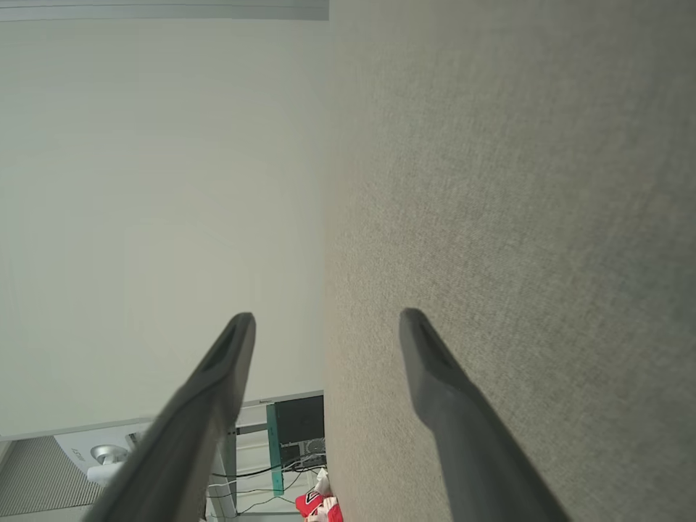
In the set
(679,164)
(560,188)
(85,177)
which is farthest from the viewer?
(85,177)

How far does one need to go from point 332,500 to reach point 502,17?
596 millimetres

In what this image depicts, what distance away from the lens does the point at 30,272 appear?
0.696 metres

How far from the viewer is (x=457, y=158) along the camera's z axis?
0.537 ft

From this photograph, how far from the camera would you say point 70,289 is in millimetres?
732

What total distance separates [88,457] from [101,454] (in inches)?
1.99

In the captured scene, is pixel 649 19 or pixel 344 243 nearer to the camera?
pixel 649 19

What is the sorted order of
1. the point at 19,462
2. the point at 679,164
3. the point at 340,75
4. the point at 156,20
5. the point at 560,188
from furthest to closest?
the point at 19,462, the point at 156,20, the point at 340,75, the point at 560,188, the point at 679,164

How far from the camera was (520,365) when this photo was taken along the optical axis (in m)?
0.137

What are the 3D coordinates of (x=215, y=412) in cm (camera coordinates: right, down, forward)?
(-2.9, 3.3, 7.3)

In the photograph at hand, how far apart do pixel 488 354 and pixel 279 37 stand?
2.149 ft

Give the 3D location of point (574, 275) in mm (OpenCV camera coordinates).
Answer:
(69, 5, 113)

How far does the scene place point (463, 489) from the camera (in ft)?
0.203

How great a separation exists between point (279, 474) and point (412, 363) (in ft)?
5.273

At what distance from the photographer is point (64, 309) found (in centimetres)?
74.8

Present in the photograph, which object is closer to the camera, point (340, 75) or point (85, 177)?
point (340, 75)

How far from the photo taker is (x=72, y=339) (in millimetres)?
787

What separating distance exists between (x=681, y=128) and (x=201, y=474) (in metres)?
0.128

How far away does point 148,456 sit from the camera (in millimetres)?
58

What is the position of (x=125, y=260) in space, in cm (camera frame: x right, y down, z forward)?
(-47.5, -0.1, 73.4)

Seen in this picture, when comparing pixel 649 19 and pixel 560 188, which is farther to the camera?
pixel 560 188

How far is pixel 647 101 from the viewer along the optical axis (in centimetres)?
9.3
